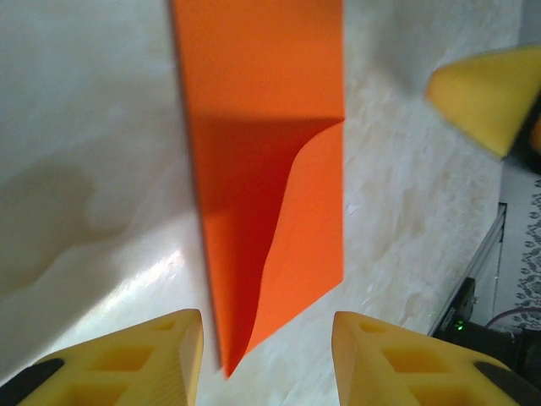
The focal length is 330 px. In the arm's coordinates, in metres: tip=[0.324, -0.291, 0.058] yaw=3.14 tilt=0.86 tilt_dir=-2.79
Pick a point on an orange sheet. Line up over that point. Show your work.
Orange sheet: pixel (262, 65)
Spot straight below the gripper: (183, 284)
Error right in the image ~ 0.038 m
Error up in the image ~ 0.081 m
Image right, in the arm's axes = (cos(yaw), sin(yaw)) = (cos(3.14), sin(3.14)) = (-1.000, 0.002)
Image up, in the arm's axes = (-sin(yaw), cos(yaw)) = (-0.002, -1.000)
Move = error right * image right + error up * image up = 0.038 * (-1.000, 0.002) + 0.081 * (-0.002, -1.000) = (-0.038, -0.081) m
Target = tip + move = (0.324, -0.291) + (-0.038, -0.081) = (0.286, -0.372) m
Length of the move = sqrt((-0.038)**2 + (-0.081)**2) = 0.089 m
Already lined up (within 0.02 m)? 0.089 >= 0.02, so no
